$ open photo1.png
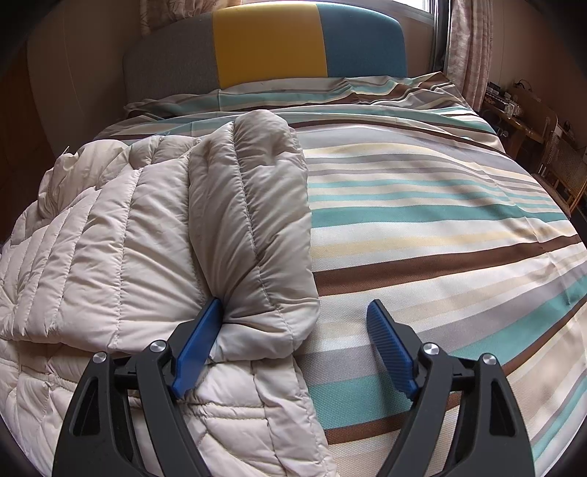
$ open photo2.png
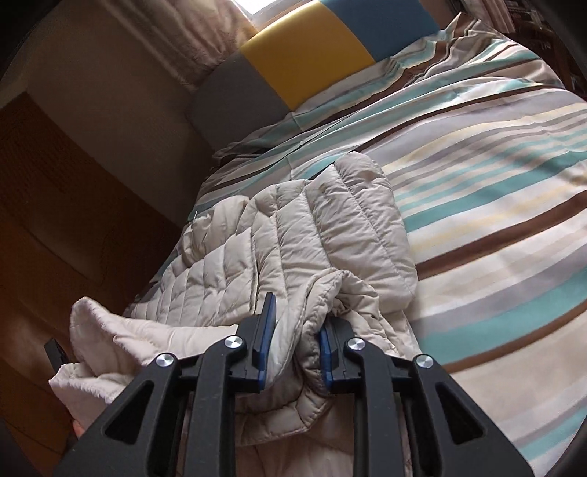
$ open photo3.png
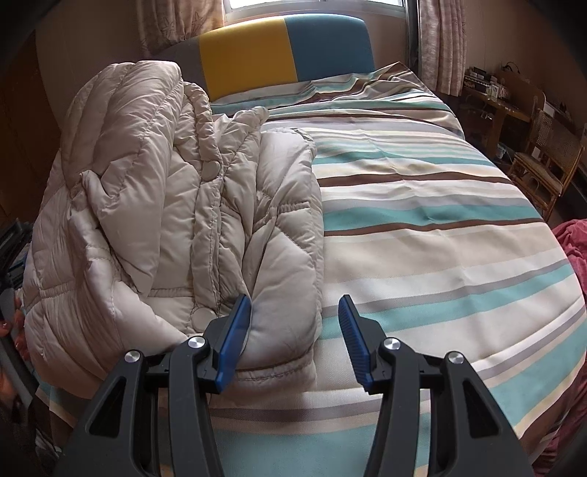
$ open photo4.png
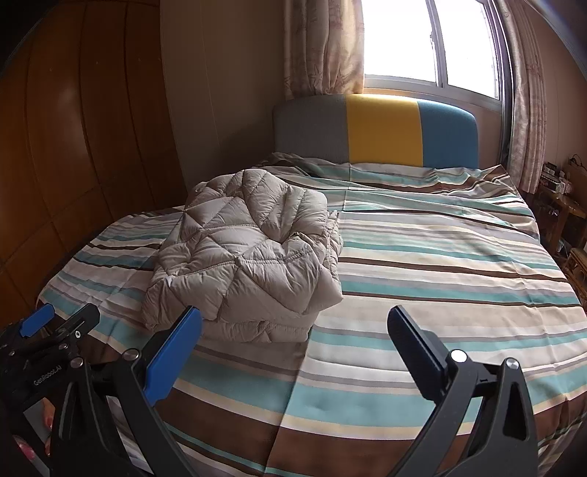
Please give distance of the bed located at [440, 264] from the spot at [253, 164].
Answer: 1423 mm
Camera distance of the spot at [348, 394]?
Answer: 213 mm
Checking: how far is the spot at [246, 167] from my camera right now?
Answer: 1549 mm
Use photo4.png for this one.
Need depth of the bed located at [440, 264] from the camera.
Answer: 376 mm
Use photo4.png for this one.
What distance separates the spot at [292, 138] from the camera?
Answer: 1067 mm
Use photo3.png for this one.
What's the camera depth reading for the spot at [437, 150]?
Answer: 291 mm
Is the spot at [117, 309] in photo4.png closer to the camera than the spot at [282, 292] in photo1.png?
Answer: Nope
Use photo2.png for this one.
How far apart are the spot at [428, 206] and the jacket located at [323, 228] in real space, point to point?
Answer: 108 mm
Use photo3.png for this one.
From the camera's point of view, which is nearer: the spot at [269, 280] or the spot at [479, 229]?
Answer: The spot at [269, 280]
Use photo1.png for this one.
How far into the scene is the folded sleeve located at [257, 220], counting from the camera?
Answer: 106 mm
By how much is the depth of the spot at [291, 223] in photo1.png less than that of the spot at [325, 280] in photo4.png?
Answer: 132 mm
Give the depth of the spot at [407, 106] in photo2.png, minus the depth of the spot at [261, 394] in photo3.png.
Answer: 261 mm
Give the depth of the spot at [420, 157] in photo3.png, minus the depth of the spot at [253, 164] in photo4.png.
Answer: -1244 mm
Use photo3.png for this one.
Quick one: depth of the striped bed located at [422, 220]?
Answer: 202 mm
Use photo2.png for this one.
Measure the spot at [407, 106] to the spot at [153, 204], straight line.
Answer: 1818 mm
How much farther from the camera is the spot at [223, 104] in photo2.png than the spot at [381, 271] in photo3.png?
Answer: 588 mm
